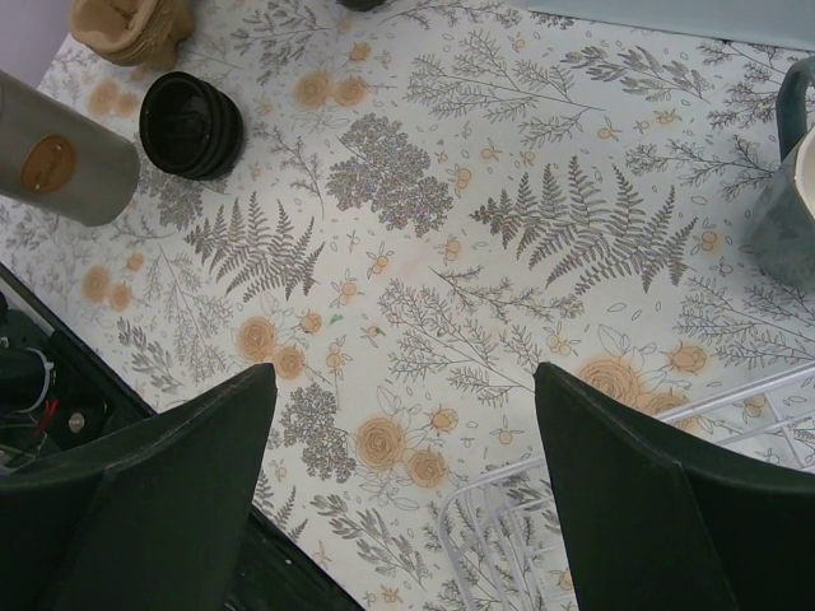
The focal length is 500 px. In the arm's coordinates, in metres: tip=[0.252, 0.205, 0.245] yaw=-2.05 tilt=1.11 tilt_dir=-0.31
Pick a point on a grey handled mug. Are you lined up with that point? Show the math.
Grey handled mug: at (782, 219)
Spot straight below the gripper: (514, 400)
Gap right in the image ≈ 0.149 m
Gap up in the image ≈ 0.084 m
Image right, in the arm's axes = (cos(yaw), sin(yaw)) = (cos(-2.05), sin(-2.05)) = (-0.461, -0.887)
Image up, in the arm's axes = (-sin(yaw), cos(yaw)) = (0.887, -0.461)
Move = gap right * image right + gap up * image up = 0.149 * (-0.461, -0.887) + 0.084 * (0.887, -0.461) = (0.006, -0.171) m
Target = tip + move = (0.252, 0.205) + (0.006, -0.171) = (0.258, 0.034) m
Length of the move = sqrt(0.006^2 + (-0.171)^2) = 0.171 m
Lined up (within 0.02 m)? 0.171 >= 0.02, so no
